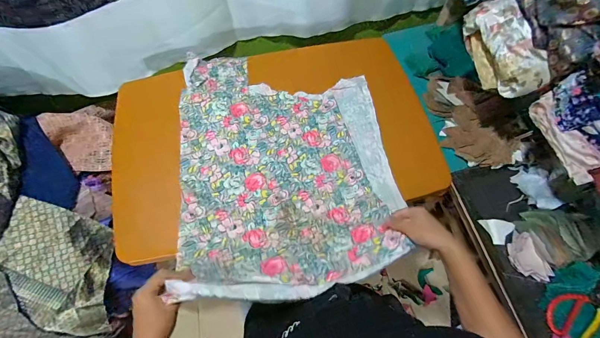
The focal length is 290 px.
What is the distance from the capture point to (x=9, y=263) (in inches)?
26.08

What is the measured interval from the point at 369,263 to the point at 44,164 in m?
0.85

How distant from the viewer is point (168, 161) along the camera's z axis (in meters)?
0.74

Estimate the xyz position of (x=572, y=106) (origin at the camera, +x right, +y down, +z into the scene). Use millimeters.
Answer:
(482, -110, 518)

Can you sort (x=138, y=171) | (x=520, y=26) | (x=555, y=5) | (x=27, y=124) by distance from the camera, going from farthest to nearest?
(x=27, y=124), (x=138, y=171), (x=520, y=26), (x=555, y=5)

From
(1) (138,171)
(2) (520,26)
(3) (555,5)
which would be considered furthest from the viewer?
(1) (138,171)

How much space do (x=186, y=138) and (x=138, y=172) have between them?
0.13m

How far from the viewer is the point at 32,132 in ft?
2.50

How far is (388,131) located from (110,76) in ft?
2.68

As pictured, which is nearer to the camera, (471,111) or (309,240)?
(309,240)

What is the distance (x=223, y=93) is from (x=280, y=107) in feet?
0.48

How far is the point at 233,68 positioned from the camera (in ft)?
2.57

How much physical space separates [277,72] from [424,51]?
47.8cm

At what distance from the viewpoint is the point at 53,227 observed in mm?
721

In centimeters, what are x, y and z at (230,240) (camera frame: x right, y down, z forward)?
(-13.7, 13.9, 57.2)

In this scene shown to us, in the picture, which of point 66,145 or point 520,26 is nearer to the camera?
point 520,26

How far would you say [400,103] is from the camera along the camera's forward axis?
2.559 feet

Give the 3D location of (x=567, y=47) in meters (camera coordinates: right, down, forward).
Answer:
(0.451, -0.204, 0.493)

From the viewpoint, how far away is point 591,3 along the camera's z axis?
0.45m

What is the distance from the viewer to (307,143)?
0.69m

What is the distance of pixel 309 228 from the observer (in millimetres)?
592

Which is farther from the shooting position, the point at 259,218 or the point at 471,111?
the point at 471,111

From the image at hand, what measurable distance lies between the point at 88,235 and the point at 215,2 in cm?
70.3
